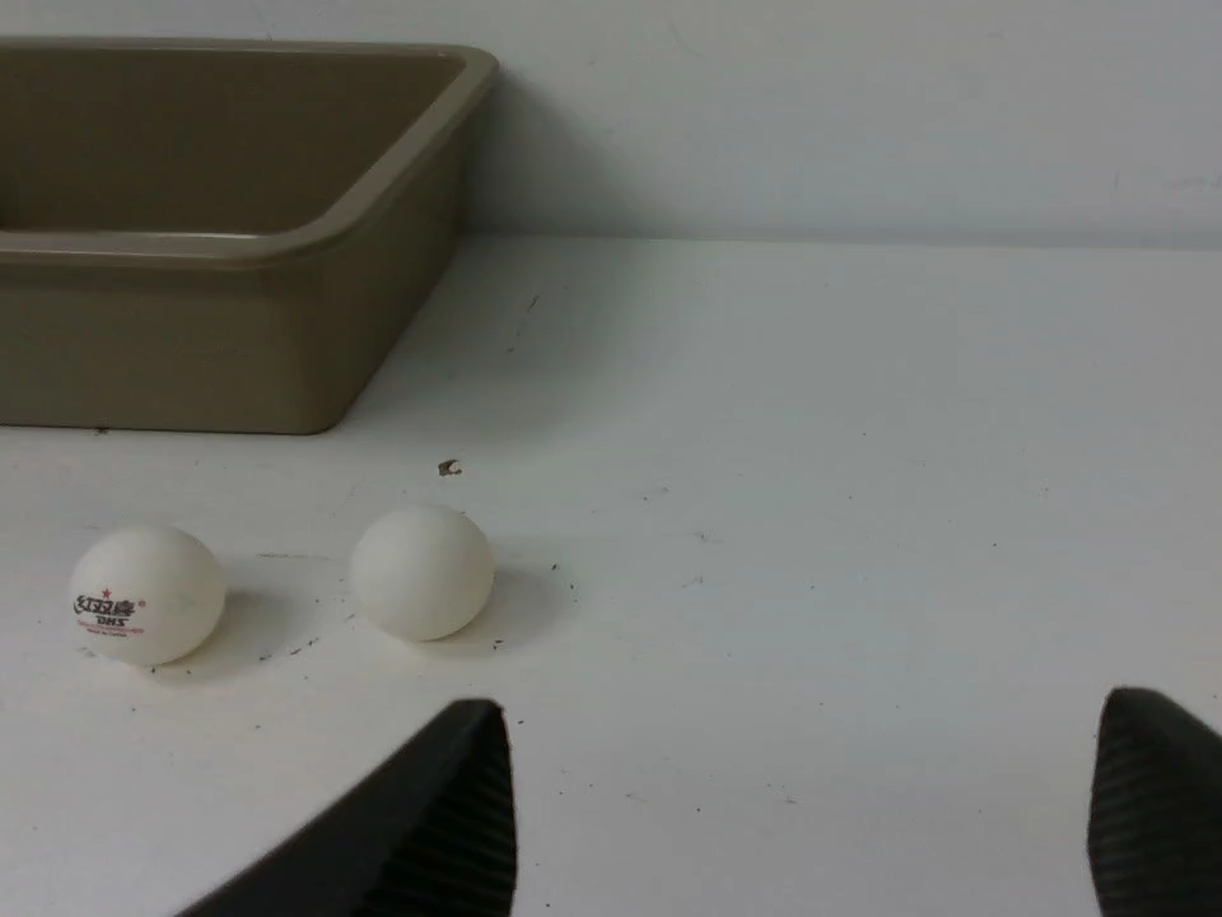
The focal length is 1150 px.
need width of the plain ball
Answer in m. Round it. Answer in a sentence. It's about 0.04 meters across.
